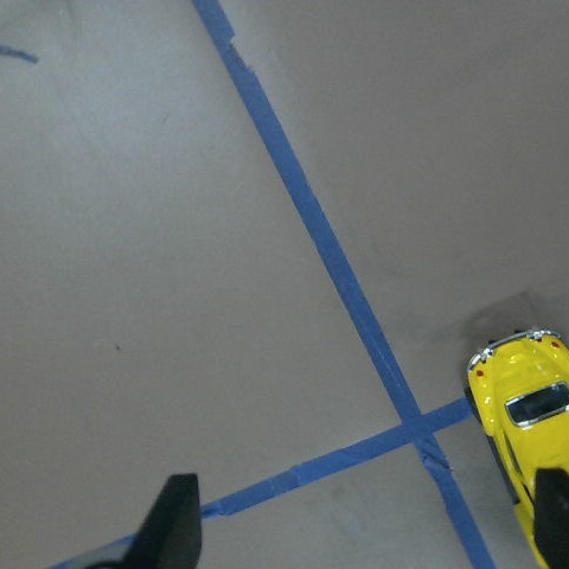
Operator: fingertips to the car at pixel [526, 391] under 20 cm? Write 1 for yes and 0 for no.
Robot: 1
